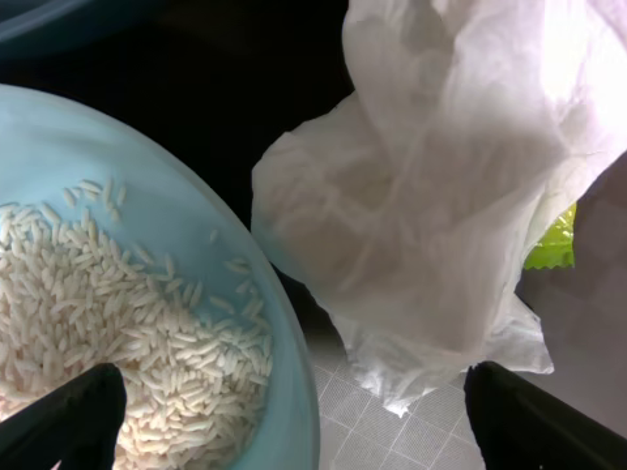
- How far away from the viewer does the point at x=379, y=64 sit?
(A) 12 centimeters (B) 6 centimeters (C) 44 centimeters (D) 23 centimeters
- B
- What's the camera depth reading for the point at x=254, y=141?
(A) 11 centimeters (B) 6 centimeters (C) 4 centimeters (D) 8 centimeters
- A
- What's the distance to the point at x=90, y=357 from the camera position?
(A) 15 centimeters (B) 11 centimeters (C) 22 centimeters (D) 32 centimeters
- B
- How far into the scene is the point at x=538, y=218, counting from the camera?
(A) 10 centimeters (B) 19 centimeters
- A
- distance camera the point at x=393, y=105
(A) 6 centimeters (B) 13 centimeters (C) 3 centimeters
- A
